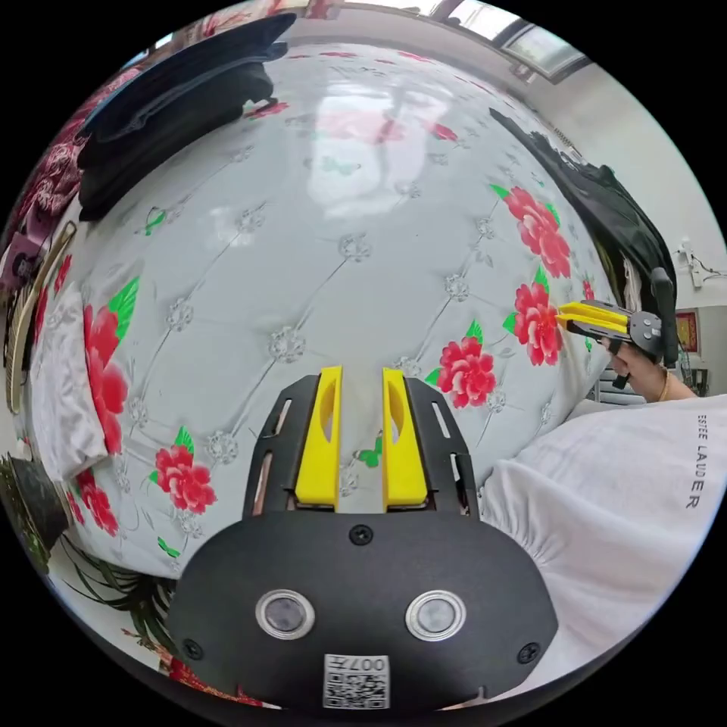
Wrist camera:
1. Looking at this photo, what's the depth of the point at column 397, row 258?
243 millimetres
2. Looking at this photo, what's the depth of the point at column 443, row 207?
259 millimetres
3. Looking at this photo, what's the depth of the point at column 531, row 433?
284 millimetres
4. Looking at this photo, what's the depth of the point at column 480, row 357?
266 millimetres
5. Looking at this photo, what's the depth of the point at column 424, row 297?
250 millimetres
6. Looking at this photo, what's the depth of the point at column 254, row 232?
206 millimetres
